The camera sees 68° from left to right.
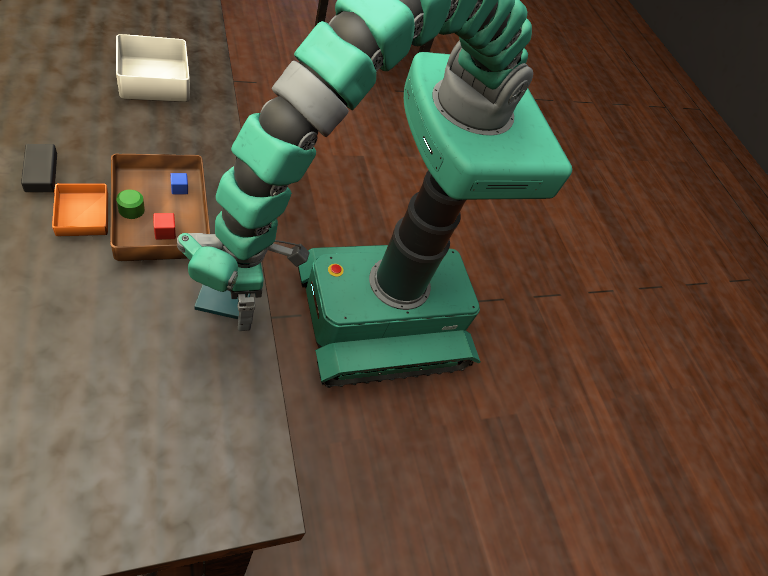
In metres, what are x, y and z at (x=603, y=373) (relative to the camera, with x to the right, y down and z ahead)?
(0.804, 0.313, 2.076)

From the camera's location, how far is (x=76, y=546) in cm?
72.7

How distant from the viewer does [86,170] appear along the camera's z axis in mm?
1061

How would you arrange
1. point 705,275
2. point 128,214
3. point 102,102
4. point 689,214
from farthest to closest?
point 689,214 > point 705,275 > point 102,102 > point 128,214

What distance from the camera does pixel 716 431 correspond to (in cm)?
205.8

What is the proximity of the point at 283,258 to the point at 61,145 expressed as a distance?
973mm

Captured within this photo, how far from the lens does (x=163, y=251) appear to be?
973 millimetres

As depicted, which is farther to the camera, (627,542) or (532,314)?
(532,314)

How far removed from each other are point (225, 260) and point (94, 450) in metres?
0.323

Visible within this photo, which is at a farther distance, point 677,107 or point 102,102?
point 677,107

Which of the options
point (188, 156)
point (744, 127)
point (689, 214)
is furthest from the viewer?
point (744, 127)

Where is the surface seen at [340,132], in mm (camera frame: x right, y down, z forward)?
(-188, -672, 2451)

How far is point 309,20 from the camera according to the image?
2.867 m

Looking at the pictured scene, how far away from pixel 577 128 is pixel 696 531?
1957mm

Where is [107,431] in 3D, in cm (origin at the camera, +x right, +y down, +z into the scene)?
(-39.7, 20.6, 81.4)

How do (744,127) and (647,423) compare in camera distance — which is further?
(744,127)

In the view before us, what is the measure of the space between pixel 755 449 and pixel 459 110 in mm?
1775

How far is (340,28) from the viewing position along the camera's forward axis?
26.98 inches

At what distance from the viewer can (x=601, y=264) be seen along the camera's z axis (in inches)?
94.53

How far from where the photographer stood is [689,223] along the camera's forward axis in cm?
272.0

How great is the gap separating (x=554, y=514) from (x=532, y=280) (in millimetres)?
892

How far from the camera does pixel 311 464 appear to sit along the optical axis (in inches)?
63.86

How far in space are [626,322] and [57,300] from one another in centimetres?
200.5
